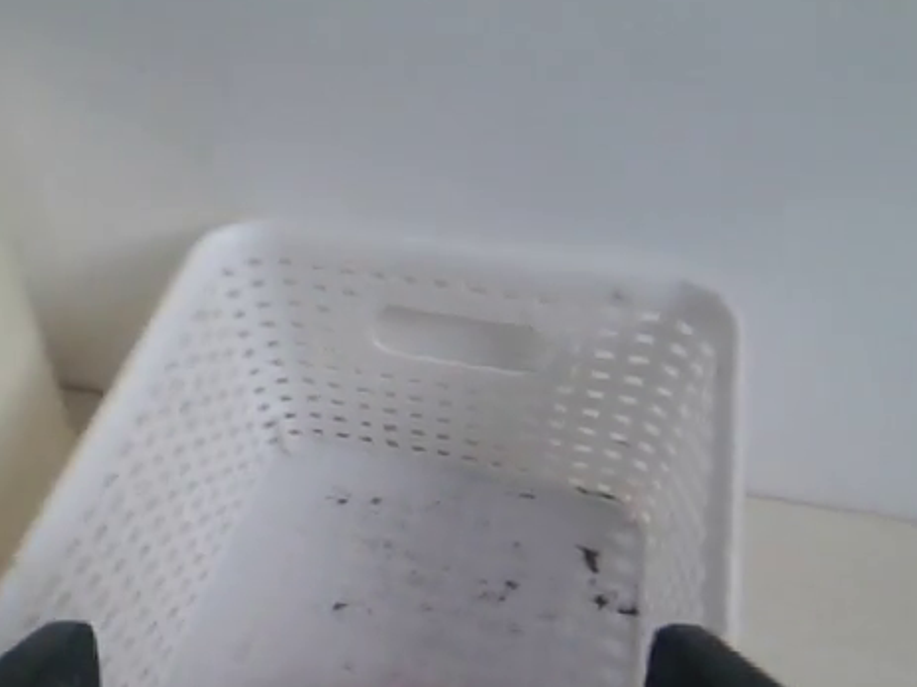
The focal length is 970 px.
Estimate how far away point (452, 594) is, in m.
0.292
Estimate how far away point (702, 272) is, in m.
0.256
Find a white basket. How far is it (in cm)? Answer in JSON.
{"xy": [357, 476], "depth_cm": 32.2}
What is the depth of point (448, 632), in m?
0.284
